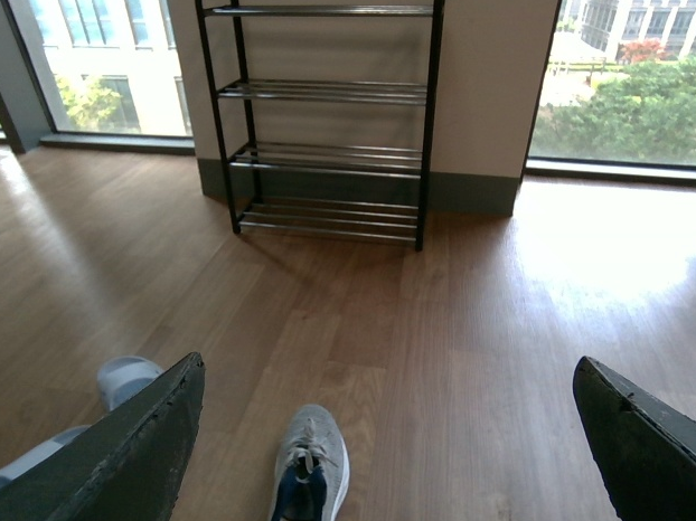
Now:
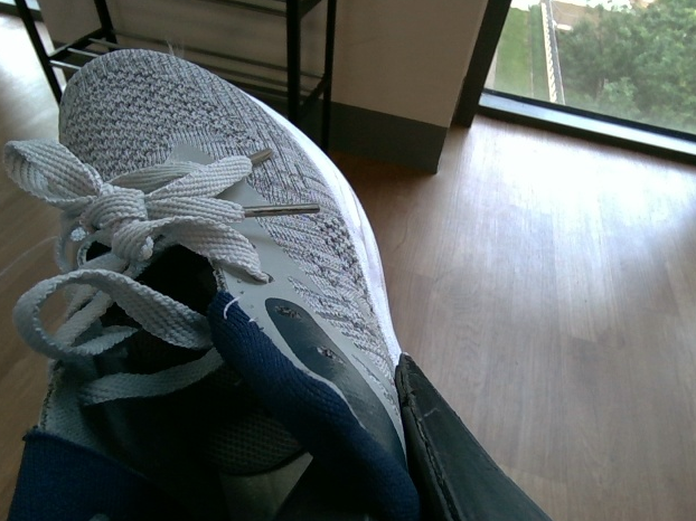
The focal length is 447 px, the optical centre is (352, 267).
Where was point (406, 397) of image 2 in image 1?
on the gripper
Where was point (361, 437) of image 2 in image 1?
on the gripper
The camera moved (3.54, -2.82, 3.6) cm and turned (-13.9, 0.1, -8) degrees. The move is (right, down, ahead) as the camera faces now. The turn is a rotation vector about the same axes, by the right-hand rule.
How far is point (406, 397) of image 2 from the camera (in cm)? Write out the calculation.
Match in image 1: it moves with the camera, so can't triangulate
Depth by eye: about 7.9 cm
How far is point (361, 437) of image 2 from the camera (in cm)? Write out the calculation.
Match in image 1: it moves with the camera, so can't triangulate
Depth by eye: about 6.1 cm
